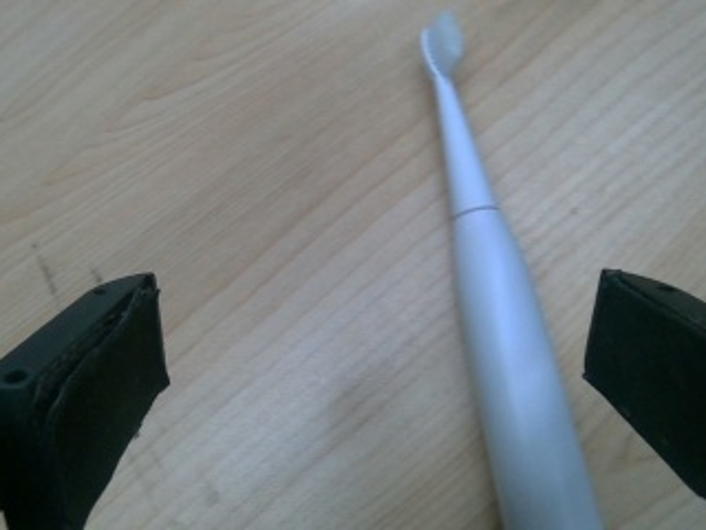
Prompt: what is distance between point column 614, row 486 and the toothbrush near column 495, row 310
Response: 0.062m.

Prompt: what is distance between point column 307, row 252 and point column 649, row 34
Response: 0.152m.

Prompt: what is distance between point column 3, row 184 and point column 175, row 290
Response: 0.118m.

Prompt: what is distance between point column 219, row 157 and point column 552, row 391
Response: 0.157m.

Prompt: Guess how far the toothbrush near column 495, row 310 is from the lens.
Response: 0.148m.

Prompt: Tell me the distance from the viewpoint to point column 175, row 290.
Response: 0.192m.

Prompt: what's the gap in depth from point column 307, row 252 to point column 3, row 184
Response: 0.040m.

